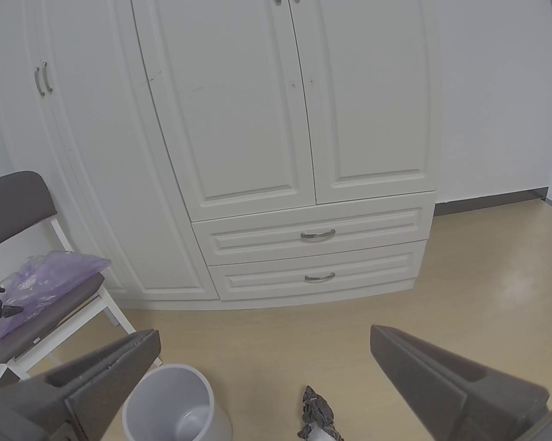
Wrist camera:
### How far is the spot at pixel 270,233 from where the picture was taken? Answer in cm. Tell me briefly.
71.7 cm, roughly.

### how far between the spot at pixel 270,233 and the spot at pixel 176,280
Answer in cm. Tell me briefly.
Roughly 44.2 cm in a straight line.

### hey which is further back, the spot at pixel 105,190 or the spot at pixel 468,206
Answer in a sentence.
My answer is the spot at pixel 468,206.

